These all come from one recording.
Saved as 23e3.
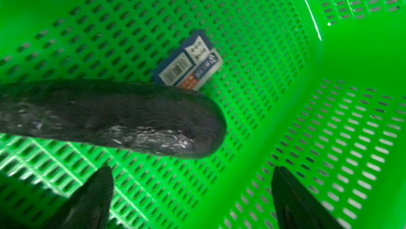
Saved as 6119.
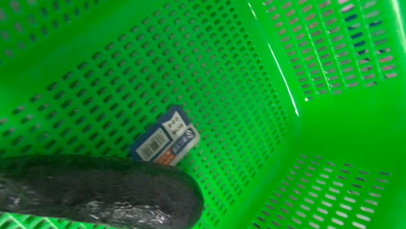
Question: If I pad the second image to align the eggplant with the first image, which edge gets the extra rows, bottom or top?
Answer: Bottom

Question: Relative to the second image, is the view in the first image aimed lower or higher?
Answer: Lower

